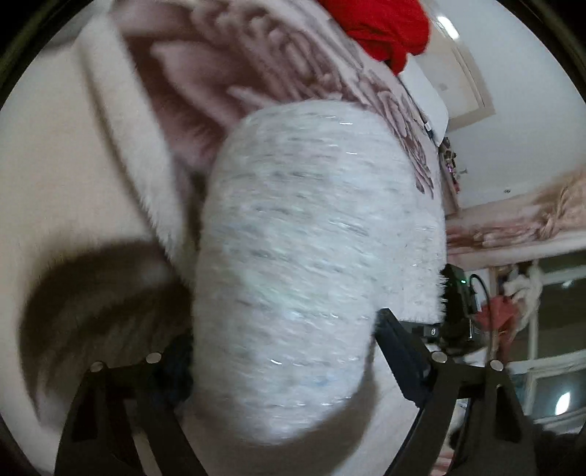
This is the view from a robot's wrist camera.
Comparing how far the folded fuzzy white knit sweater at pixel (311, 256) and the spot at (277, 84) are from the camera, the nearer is the folded fuzzy white knit sweater at pixel (311, 256).
